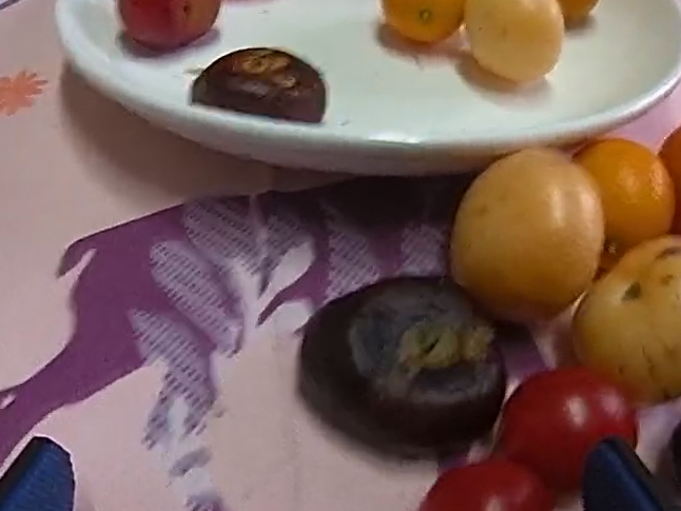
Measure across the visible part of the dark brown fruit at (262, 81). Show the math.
True size ≈ 3.8 cm
Edge pixels: (202, 72), (326, 91)
Size in pixels = √((326 − 202)² + (91 − 72)²) = 125 px
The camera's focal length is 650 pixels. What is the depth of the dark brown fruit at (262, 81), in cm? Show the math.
Depth = focal length × true size ÷ size in pixels = 650 × 3.8 ÷ 125 = 19.8 cm
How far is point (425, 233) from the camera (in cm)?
18.9
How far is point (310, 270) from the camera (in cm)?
18.0
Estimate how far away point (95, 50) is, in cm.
20.4
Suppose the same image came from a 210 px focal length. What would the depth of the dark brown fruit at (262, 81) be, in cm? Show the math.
Depth = focal length × true size ÷ size in pixels = 210 × 3.8 ÷ 125 = 6.4 cm
